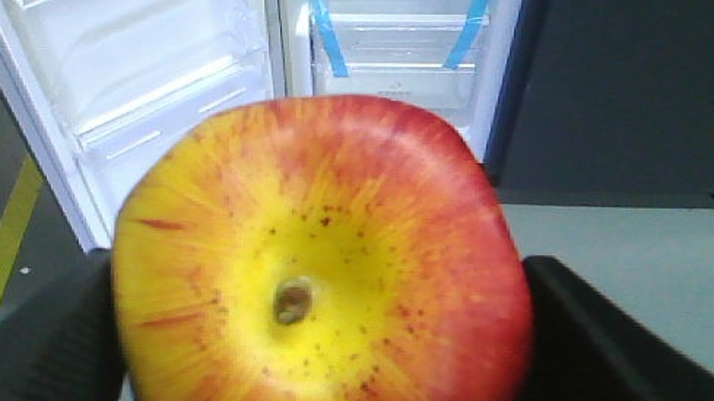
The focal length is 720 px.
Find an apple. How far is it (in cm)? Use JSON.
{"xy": [323, 293], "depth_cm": 10.6}
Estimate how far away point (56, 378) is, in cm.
9.8
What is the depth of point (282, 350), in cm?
10.2
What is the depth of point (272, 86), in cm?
109.9
